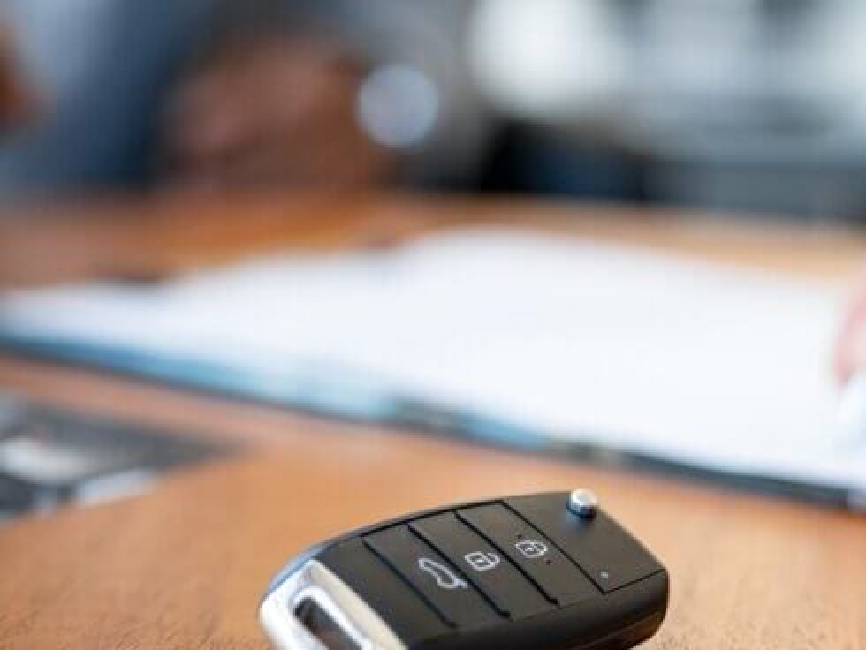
the black key fob at (465, 603) camera depth: 38.1 centimeters.
